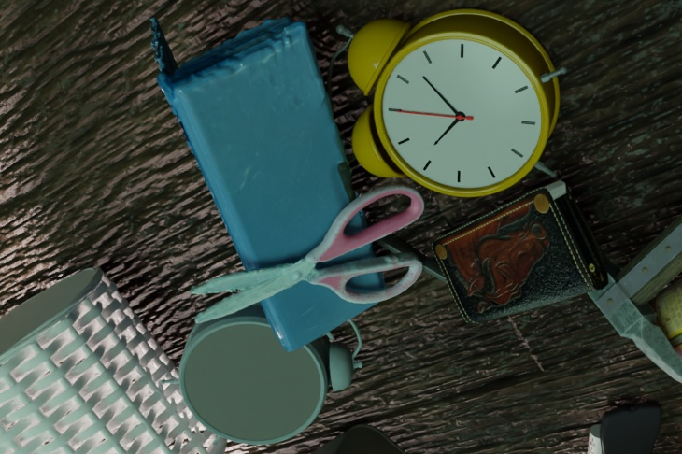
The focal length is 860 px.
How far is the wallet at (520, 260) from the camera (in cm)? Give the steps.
Opposite edges: (452, 293), (587, 230)
Physical span ≈ 9.9 cm
Span in pixels = √((587 − 452)² + (293 − 230)²) = 149 px
Depth = focal length × physical span ÷ span in pixels = 860 × 9.9 ÷ 149 = 57.1 cm
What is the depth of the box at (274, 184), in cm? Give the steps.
Opposite edges: (228, 40), (319, 336)
Physical span ≈ 21.2 cm
Span in pixels = √((319 − 228)² + (336 − 40)²) = 310 px
Depth = focal length × physical span ÷ span in pixels = 860 × 21.2 ÷ 310 = 58.8 cm
